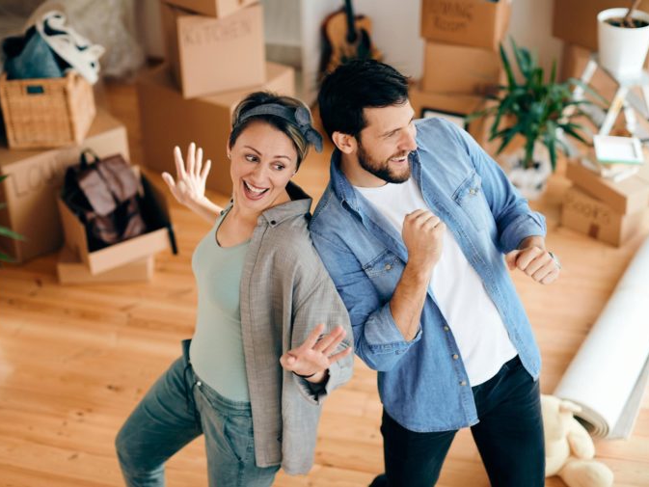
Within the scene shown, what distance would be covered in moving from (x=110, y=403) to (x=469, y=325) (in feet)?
5.04

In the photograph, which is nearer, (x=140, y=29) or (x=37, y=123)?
(x=37, y=123)

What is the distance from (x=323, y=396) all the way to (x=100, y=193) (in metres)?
1.99

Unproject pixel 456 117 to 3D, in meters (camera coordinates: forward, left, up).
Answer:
(4.16, -0.62, 0.60)

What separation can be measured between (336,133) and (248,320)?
0.40 meters

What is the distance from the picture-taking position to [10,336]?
3267mm

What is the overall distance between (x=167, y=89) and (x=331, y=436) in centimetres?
195

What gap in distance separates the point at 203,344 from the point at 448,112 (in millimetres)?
2623

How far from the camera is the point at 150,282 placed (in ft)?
11.7

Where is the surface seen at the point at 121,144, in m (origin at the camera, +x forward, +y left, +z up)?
(3.75, 0.87, 0.42)

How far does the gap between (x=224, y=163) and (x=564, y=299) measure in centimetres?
162

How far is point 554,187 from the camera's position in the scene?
4.08 meters

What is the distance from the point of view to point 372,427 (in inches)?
111

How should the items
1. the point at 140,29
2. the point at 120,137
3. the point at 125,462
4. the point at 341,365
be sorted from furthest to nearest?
the point at 140,29
the point at 120,137
the point at 125,462
the point at 341,365

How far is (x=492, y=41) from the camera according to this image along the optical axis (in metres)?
3.97

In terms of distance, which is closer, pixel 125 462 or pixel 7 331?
pixel 125 462

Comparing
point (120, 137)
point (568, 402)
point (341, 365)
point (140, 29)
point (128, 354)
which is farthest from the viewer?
point (140, 29)

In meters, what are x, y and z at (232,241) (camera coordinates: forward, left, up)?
(1.77, 0.18, 0.00)

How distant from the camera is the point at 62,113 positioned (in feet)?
11.5

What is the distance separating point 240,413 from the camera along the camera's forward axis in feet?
5.96

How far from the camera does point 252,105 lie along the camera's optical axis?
5.61 feet

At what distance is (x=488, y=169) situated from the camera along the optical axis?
195cm

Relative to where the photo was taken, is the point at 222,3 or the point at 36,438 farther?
the point at 222,3
